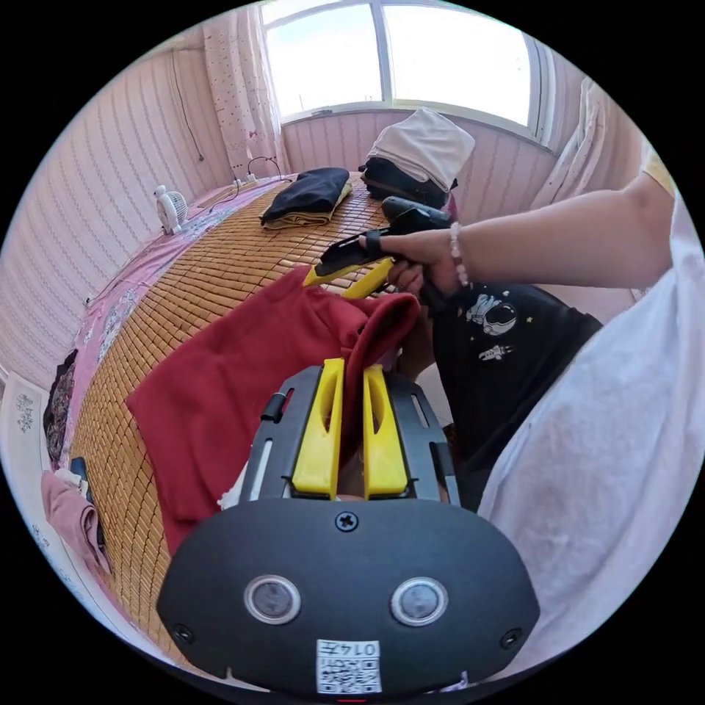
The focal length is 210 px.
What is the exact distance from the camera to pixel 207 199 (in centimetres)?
90.8

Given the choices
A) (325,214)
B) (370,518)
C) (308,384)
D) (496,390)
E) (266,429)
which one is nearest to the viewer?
(370,518)

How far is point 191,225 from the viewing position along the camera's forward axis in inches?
27.57

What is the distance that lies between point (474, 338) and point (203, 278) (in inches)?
24.19

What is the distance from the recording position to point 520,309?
0.568 ft

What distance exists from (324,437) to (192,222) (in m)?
1.281

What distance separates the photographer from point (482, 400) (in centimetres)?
18.8

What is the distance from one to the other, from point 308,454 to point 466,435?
20.2 cm

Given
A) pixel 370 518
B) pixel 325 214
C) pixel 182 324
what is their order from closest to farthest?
pixel 370 518 < pixel 182 324 < pixel 325 214

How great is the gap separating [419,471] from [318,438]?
0.039 m

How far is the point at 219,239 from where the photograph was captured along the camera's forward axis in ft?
1.780

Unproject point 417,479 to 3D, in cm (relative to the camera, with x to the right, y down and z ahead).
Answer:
(2.1, 4.0, 6.1)

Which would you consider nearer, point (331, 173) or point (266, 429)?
point (266, 429)

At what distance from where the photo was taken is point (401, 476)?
62mm

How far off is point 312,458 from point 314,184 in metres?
0.709

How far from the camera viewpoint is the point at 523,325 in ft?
0.545

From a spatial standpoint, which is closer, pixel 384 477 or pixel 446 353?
pixel 384 477

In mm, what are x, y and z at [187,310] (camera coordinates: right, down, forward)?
(-398, -117, 388)

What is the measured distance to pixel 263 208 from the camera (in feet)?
2.028

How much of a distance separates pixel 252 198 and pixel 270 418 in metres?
1.088

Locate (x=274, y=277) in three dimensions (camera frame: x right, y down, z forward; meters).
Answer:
(-0.171, -0.175, 0.400)

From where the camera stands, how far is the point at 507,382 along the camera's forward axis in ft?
0.552

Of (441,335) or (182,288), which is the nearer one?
(441,335)
